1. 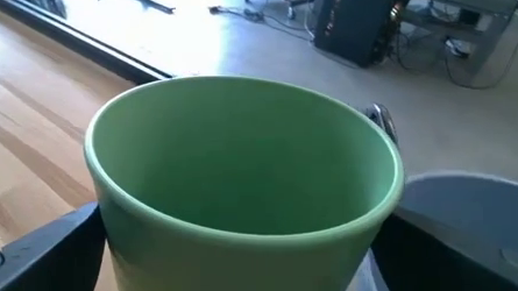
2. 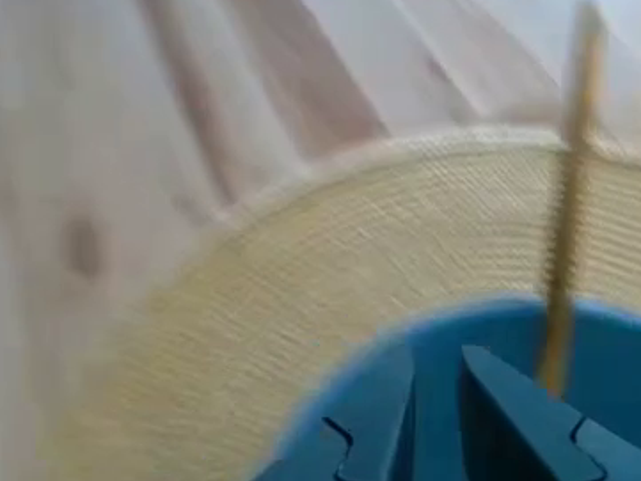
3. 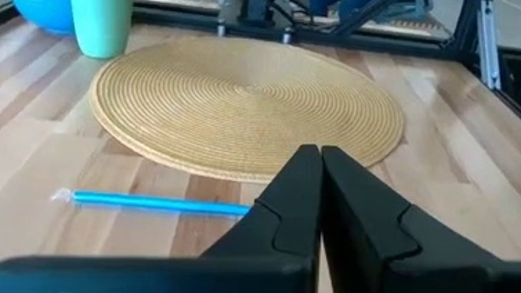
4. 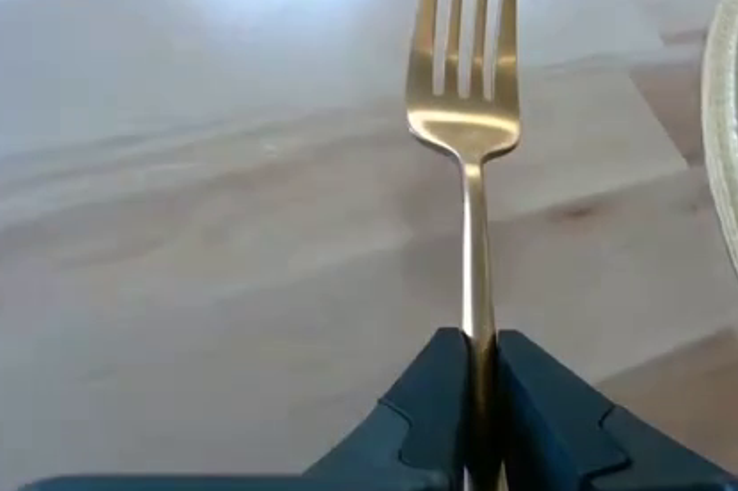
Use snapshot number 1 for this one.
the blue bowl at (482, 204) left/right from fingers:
right 133 millimeters
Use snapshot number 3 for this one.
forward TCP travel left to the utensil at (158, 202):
202 millimeters
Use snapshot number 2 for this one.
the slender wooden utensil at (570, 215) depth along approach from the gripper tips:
149 millimeters
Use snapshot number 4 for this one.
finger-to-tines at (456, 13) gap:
89 millimeters
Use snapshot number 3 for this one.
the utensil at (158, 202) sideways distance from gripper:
left 110 millimeters
